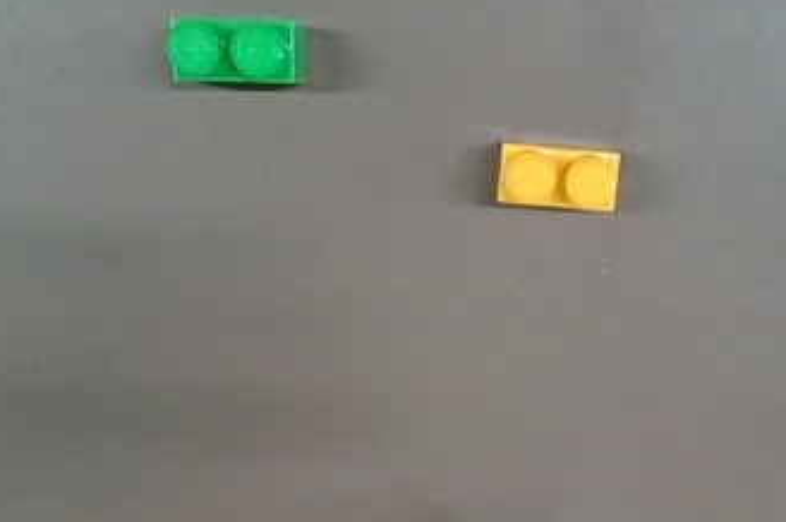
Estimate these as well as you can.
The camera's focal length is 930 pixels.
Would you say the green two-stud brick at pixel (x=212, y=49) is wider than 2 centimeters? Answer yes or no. yes
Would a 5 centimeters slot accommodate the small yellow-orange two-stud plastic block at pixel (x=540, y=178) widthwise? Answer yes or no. yes
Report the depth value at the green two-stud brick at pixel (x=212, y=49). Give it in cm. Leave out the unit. 46.3
